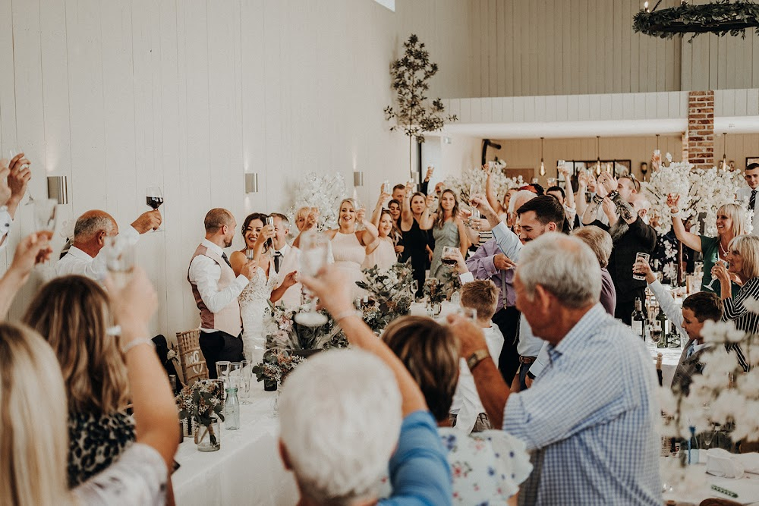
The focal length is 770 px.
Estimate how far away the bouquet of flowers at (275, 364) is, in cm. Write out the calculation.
Edge pixels: (258, 381), (290, 350)
Real size ≈ 21.0 cm
Apparent size = √((290 − 258)² + (381 − 350)²) = 45 px
Distance from the camera = focal length × real size / apparent size = 770 × 21.0 / 45 = 359.3 cm
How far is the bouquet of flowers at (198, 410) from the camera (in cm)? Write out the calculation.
Edge pixels: (200, 379), (201, 450)
Real size ≈ 27.9 cm
Apparent size = √((201 − 200)² + (450 − 379)²) = 71 px
Distance from the camera = focal length × real size / apparent size = 770 × 27.9 / 71 = 302.6 cm
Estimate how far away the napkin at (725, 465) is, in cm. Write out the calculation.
Edge pixels: (705, 467), (743, 467)
Real size ≈ 13.8 cm
Apparent size = 743 − 705 = 38 px
Distance from the camera = focal length × real size / apparent size = 770 × 13.8 / 38 = 279.6 cm
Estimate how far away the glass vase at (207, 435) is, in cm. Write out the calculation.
Edge pixels: (212, 419), (211, 451)
Real size ≈ 12.8 cm
Apparent size = √((212 − 211)² + (451 − 419)²) = 32 px
Distance from the camera = focal length × real size / apparent size = 770 × 12.8 / 32 = 308.0 cm
